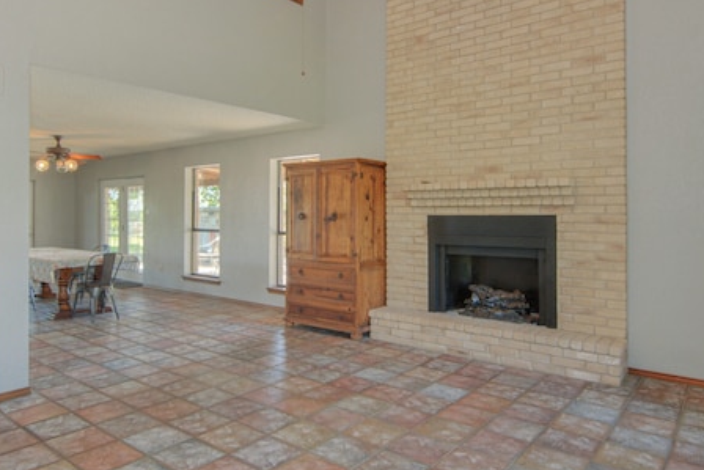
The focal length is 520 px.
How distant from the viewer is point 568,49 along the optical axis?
4.52 m

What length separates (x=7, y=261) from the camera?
11.2 feet

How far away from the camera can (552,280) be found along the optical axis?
4.65m

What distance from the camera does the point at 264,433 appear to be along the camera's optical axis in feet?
9.93

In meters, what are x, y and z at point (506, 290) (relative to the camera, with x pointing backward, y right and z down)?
(-5.26, 1.52, 0.54)

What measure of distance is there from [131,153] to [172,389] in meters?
6.34

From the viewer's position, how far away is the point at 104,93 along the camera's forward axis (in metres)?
4.37

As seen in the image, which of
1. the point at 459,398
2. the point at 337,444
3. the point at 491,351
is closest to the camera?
the point at 337,444

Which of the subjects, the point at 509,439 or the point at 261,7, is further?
the point at 261,7

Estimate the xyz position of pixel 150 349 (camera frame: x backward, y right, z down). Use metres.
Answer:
(-4.77, -1.91, 1.08)

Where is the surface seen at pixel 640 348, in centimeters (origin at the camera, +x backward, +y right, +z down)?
(-437, 230, 90)

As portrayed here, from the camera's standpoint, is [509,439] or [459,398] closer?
[509,439]

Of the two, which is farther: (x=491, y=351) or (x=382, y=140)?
(x=382, y=140)

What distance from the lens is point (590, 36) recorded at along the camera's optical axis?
443 cm

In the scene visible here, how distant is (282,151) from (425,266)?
8.49ft

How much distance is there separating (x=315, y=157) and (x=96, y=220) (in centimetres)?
565

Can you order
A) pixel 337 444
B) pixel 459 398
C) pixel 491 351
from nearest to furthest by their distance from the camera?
pixel 337 444
pixel 459 398
pixel 491 351

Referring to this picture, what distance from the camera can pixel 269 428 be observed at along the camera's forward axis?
10.1 ft

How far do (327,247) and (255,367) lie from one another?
163 cm

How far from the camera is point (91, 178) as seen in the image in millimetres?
9825

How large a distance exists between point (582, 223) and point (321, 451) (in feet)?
9.77

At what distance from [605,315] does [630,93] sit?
71.1 inches

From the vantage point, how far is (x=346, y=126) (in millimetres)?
6052
